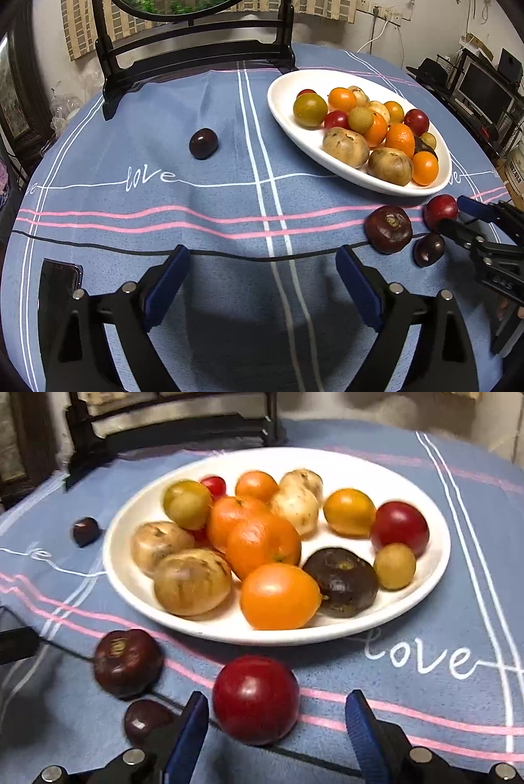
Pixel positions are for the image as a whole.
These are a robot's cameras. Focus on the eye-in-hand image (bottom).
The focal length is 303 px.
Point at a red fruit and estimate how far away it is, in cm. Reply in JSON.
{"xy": [256, 699], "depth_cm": 11.4}
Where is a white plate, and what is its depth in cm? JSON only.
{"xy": [429, 576], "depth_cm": 15.3}
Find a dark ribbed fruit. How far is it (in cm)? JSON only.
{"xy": [127, 662], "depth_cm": 13.8}
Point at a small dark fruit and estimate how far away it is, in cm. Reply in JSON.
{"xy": [145, 719], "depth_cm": 11.3}
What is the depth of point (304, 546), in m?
0.22
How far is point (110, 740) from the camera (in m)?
0.13
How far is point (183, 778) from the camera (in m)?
0.08
